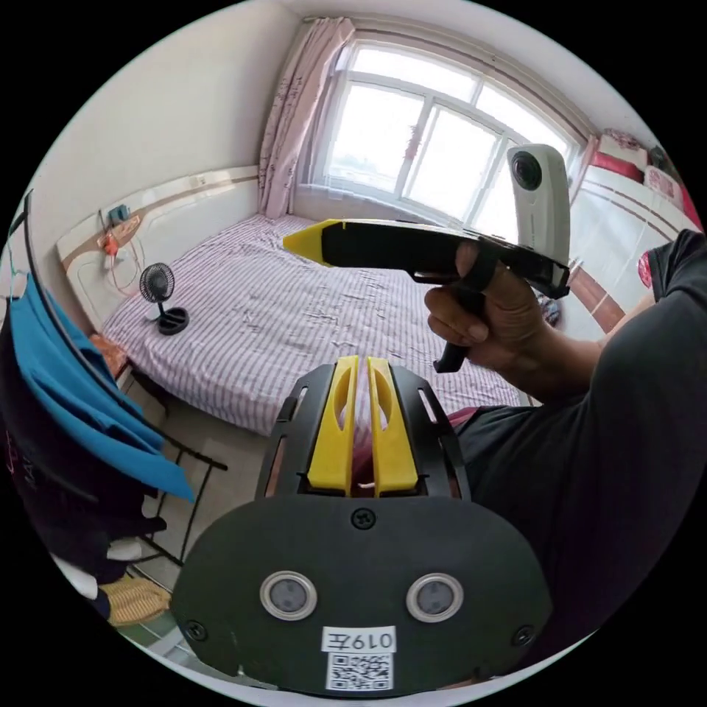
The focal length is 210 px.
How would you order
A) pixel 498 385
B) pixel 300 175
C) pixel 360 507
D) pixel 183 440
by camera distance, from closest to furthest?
1. pixel 360 507
2. pixel 183 440
3. pixel 498 385
4. pixel 300 175

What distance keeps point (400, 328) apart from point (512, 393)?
0.987 metres

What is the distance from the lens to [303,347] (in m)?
1.116

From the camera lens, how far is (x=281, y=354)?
3.446ft

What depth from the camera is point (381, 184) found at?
7.281 ft

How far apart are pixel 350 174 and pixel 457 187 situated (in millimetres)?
1480

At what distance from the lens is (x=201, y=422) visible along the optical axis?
105.9cm

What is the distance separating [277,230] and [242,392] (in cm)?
197.2

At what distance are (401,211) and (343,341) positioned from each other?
6.994ft

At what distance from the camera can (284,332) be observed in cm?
114.4

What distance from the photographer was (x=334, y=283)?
156.1 cm

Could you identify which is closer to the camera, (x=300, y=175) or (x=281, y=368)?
(x=281, y=368)

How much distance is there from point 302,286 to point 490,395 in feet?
5.022

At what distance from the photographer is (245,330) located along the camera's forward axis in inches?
42.44

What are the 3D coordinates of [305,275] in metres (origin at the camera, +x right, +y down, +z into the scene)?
(-0.403, -0.662, 1.534)

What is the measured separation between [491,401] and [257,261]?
2.061m

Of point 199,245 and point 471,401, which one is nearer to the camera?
point 471,401

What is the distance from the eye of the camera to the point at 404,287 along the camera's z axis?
5.833ft

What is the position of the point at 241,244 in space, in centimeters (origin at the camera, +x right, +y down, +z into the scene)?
(-109.3, -109.0, 162.1)

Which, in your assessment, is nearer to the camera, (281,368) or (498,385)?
(281,368)

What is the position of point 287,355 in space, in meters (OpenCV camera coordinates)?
(-0.361, -0.025, 1.057)

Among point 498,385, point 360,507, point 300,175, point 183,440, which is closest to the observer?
point 360,507

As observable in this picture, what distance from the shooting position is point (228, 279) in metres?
1.297
